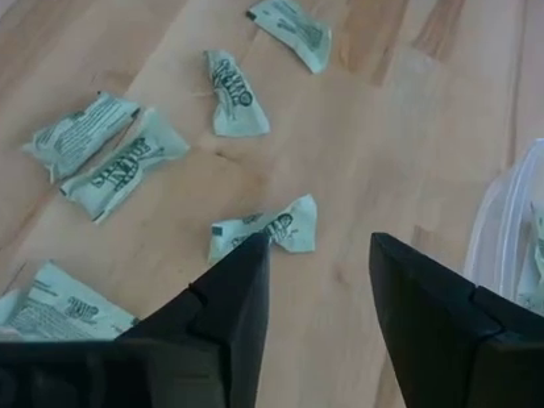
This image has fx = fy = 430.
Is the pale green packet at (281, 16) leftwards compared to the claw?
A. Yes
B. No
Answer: A. Yes
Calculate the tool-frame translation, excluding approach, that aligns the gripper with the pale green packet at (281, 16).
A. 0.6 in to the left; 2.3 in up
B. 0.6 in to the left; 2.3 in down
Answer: A. 0.6 in to the left; 2.3 in up
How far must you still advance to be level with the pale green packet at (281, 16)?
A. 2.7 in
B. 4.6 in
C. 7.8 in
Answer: C. 7.8 in
